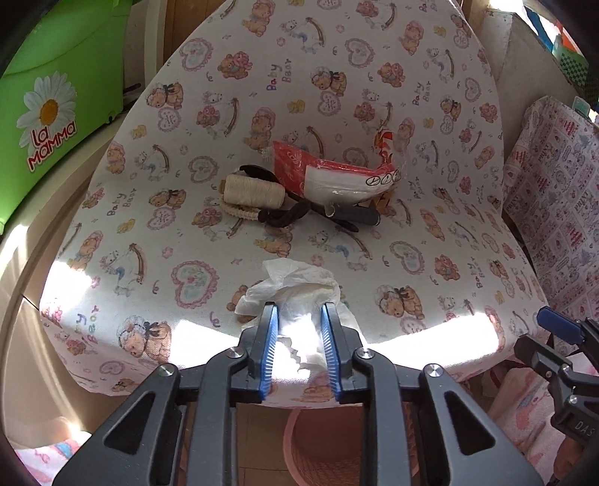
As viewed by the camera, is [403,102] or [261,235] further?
[403,102]

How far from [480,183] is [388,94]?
0.783ft

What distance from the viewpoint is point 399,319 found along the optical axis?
0.463ft

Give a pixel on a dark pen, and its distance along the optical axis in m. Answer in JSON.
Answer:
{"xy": [356, 215], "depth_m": 0.182}

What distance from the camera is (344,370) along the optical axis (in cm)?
7.0

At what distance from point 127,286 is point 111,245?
48 mm

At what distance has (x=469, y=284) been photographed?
17.1 cm

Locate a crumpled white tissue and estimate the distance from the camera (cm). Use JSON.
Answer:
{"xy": [296, 288], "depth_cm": 12.3}

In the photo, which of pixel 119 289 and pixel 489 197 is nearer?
pixel 119 289

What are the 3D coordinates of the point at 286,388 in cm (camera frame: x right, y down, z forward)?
(-0.6, 7.8, 11.2)

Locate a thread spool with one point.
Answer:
(253, 193)

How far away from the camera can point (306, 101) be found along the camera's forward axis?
0.205m

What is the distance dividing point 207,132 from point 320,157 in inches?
4.91

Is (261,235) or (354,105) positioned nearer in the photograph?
(261,235)

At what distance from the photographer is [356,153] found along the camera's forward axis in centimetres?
24.3

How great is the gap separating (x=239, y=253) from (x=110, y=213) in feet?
0.467

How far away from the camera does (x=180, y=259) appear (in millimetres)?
147

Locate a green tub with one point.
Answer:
(45,112)

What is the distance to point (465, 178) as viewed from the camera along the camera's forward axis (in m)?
0.284

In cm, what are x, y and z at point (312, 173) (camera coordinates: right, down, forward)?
(1.1, -5.8, 16.8)

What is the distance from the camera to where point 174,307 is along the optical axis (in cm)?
12.3
